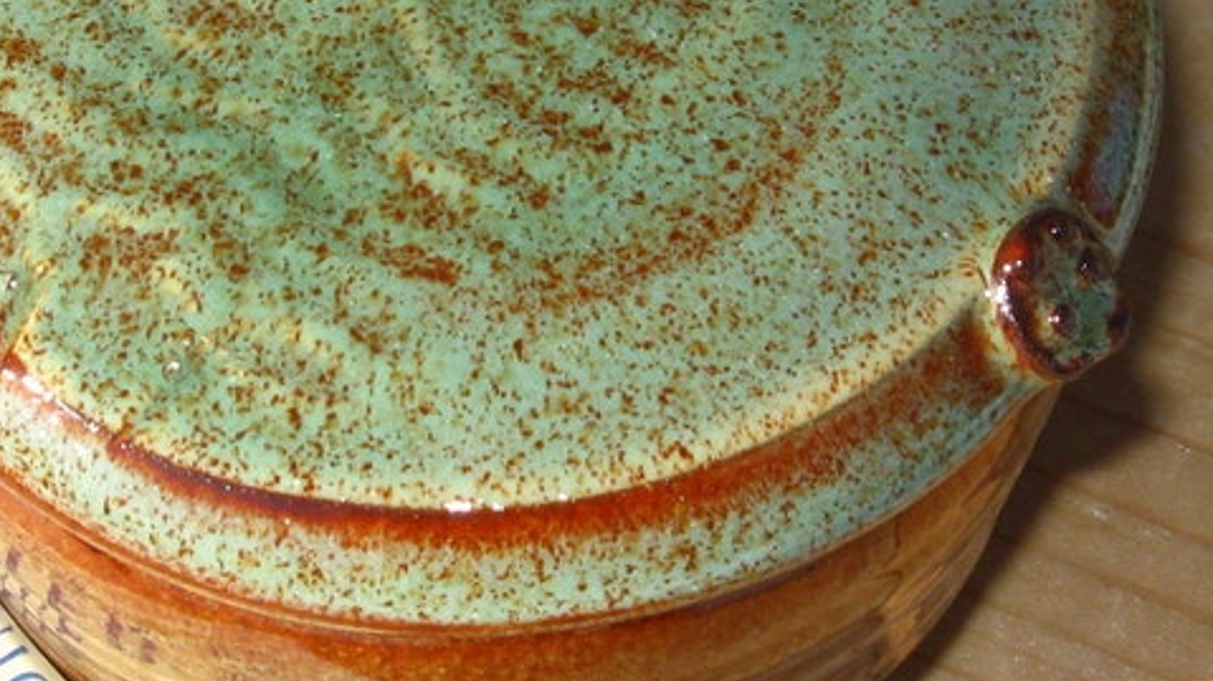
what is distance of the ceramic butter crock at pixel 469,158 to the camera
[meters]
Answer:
0.33 m.
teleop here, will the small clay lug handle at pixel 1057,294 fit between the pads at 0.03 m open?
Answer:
Yep.
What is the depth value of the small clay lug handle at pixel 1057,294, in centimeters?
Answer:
33 cm.
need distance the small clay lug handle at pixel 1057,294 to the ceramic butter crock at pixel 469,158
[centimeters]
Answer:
6 cm.
